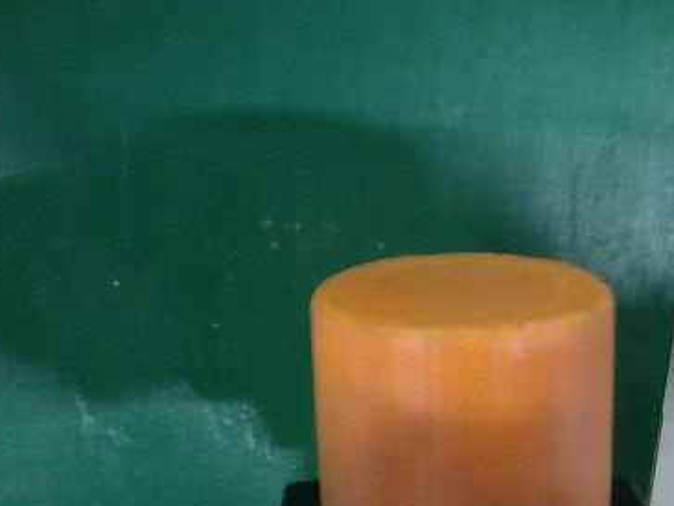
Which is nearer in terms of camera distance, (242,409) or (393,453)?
(393,453)

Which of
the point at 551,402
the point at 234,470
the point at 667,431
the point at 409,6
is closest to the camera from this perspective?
the point at 551,402

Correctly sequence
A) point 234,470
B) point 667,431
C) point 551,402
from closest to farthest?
point 551,402 < point 234,470 < point 667,431

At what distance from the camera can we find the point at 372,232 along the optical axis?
0.570ft

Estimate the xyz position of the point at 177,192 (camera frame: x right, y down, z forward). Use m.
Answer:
(-0.031, -0.012, 0.170)

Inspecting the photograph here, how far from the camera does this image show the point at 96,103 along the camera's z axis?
16.5 cm

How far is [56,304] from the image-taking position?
17.4 cm

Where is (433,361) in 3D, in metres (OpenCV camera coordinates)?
(0.013, 0.015, 0.117)

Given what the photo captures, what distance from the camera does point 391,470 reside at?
12.1 cm

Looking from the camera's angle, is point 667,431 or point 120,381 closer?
point 120,381

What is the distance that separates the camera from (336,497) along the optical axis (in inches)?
5.13

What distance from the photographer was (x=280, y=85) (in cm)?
16.6

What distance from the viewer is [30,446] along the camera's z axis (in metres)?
0.181

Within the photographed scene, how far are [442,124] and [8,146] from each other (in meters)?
0.084

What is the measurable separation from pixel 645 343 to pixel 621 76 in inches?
2.26

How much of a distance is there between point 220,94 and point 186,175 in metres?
0.017

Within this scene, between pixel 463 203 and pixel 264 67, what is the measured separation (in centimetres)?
4.8

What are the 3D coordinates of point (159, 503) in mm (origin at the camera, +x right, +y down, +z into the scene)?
(-37, 53, 185)

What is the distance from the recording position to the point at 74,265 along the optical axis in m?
0.172

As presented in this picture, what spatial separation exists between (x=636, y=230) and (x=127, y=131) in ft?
0.344

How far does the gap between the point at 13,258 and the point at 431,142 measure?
8.5cm

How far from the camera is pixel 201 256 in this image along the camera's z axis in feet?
0.568
